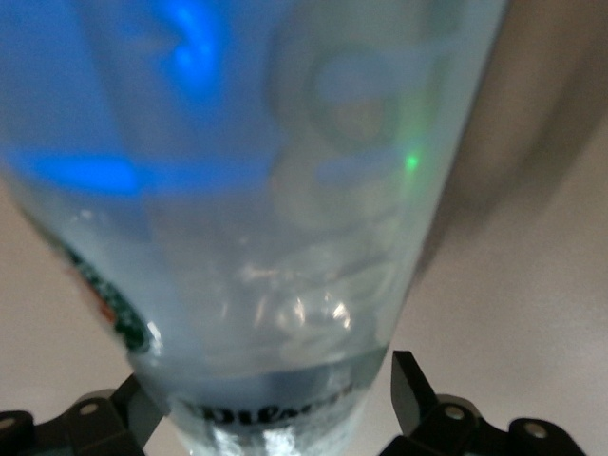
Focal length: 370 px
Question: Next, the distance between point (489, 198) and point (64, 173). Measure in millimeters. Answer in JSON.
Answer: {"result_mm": 140}

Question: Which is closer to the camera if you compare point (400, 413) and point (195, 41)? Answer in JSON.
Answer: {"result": "point (195, 41)"}

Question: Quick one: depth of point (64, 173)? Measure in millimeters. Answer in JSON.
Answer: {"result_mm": 116}

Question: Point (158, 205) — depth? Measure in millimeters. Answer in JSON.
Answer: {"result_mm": 123}

